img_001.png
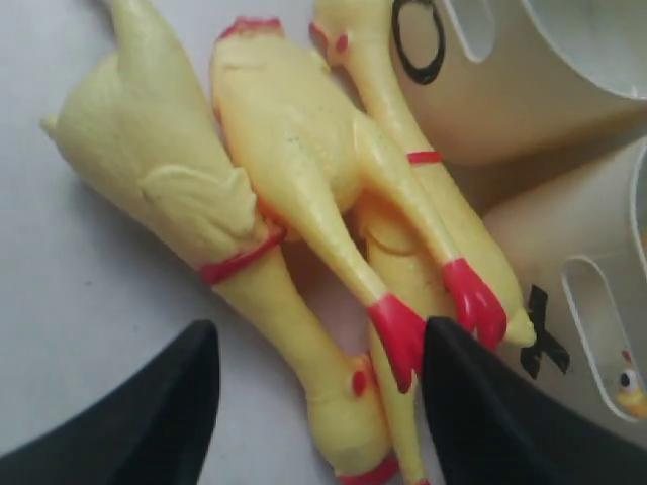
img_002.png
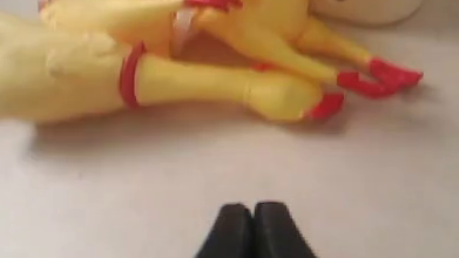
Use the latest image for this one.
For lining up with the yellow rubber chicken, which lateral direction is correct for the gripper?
Left
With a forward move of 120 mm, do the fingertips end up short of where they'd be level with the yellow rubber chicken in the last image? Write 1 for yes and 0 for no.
1
